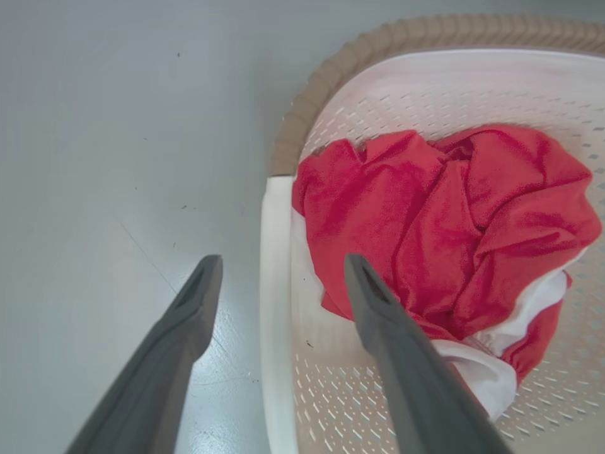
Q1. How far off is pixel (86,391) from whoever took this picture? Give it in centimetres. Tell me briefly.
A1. 23.4 centimetres, roughly.

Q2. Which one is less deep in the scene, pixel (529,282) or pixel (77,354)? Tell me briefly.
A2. Closer: pixel (529,282)

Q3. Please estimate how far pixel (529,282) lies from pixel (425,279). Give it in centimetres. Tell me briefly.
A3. Somewhere around 6.0 centimetres.

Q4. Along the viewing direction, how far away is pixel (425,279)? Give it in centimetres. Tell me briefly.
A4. Pixel (425,279) sits about 21.7 centimetres away.

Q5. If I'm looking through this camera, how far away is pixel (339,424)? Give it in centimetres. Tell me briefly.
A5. Looks like 20.1 centimetres.

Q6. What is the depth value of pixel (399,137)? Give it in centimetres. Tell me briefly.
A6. Roughly 21.1 centimetres.

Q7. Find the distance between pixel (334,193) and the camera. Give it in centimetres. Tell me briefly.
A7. It's 21.8 centimetres away.

